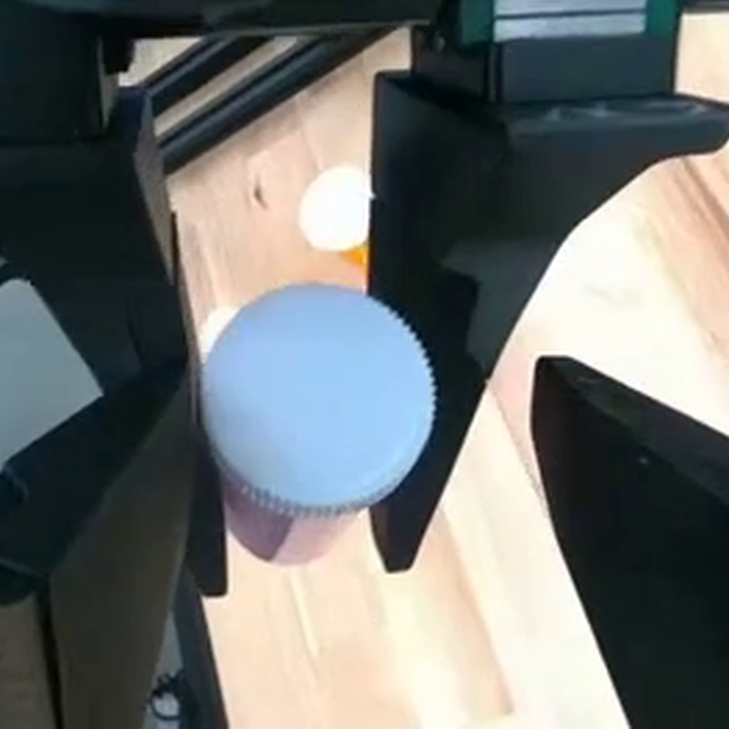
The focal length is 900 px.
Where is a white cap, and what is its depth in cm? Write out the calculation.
Location: (317, 372)
Opposite edges: (318, 286), (318, 514)
Size in pixels = 514 - 286 = 228 px
Real size ≈ 2.7 cm
Depth = focal length × real size / size in pixels = 900 × 2.7 / 228 = 10.7 cm
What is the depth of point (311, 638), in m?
0.458
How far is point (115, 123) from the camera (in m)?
0.098
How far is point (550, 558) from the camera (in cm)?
41.2
